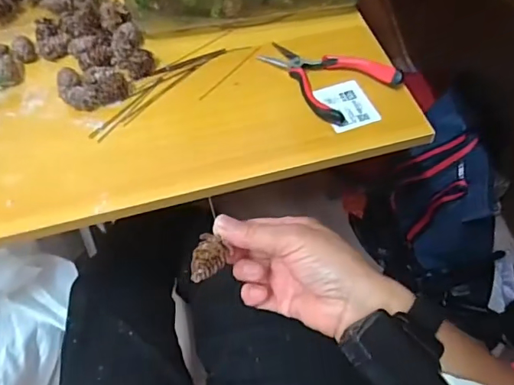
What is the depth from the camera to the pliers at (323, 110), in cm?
51.2
